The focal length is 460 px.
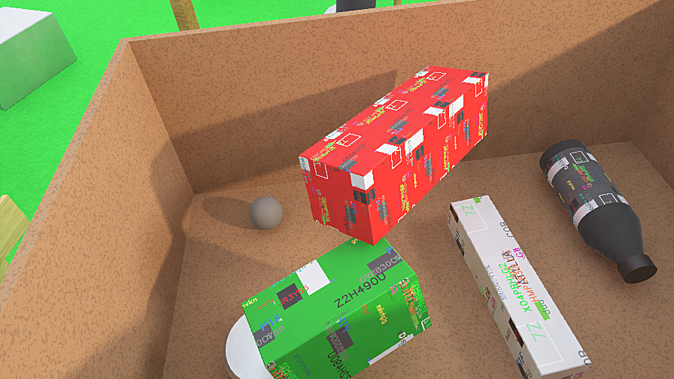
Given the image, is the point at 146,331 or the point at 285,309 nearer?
the point at 285,309

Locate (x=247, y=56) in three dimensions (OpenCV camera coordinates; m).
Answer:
(-0.092, -0.137, 0.477)

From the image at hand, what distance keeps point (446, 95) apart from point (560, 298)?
9.26 inches

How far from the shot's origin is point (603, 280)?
1.551 feet

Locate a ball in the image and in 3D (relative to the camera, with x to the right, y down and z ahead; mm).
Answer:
[265,213], at (-81, 27, 529)

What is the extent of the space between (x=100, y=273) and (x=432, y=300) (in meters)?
0.306

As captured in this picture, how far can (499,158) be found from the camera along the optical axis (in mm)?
611

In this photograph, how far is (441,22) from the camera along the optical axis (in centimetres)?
47.1

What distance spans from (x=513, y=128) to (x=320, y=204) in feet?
1.044

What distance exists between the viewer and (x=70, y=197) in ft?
1.056

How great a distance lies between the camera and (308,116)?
1.764ft

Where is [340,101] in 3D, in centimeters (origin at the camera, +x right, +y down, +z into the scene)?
(0.4, -10.0, 52.8)

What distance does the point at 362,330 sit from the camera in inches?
13.61

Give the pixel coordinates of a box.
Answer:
(515, 294)

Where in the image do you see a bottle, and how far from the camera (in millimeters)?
(597, 208), 474 millimeters

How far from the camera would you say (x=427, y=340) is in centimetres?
44.3

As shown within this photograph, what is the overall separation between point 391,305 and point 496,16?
0.316m

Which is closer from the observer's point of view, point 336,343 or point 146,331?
point 336,343

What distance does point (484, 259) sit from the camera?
457 mm

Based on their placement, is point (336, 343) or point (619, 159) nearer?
point (336, 343)
